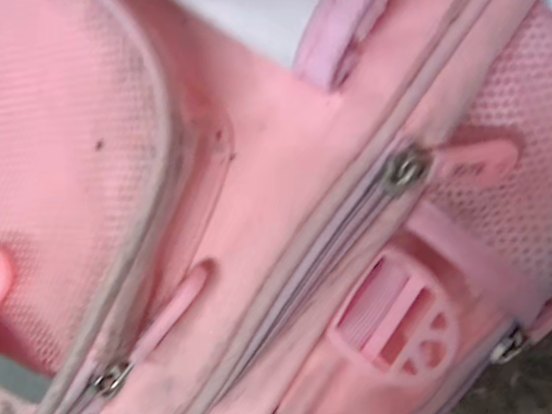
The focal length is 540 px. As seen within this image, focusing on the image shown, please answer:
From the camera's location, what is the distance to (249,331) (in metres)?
0.14

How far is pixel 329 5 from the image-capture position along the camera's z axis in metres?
0.14

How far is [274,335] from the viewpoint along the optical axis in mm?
140

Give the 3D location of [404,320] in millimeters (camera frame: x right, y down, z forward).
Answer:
(34, 29, 137)

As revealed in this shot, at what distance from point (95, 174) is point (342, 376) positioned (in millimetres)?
82

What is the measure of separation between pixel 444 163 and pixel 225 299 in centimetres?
6.4

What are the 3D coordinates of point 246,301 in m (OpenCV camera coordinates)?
(-0.007, 0.023, 0.136)

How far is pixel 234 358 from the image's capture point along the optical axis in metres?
0.14

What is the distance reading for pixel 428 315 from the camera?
136 mm

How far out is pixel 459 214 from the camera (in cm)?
13.5

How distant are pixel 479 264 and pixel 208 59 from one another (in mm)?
87

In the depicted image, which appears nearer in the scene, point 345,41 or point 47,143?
point 345,41

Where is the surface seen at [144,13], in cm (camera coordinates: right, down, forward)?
(-3.3, -4.6, 14.9)

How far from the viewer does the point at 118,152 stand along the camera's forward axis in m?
0.14

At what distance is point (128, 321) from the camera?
5.69 inches

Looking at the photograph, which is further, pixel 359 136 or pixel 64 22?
pixel 64 22

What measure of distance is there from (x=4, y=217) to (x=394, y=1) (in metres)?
0.12

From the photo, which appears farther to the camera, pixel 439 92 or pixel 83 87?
pixel 83 87

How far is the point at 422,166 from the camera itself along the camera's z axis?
129mm

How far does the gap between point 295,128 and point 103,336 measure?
7.1 cm

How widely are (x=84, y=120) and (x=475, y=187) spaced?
0.337 feet
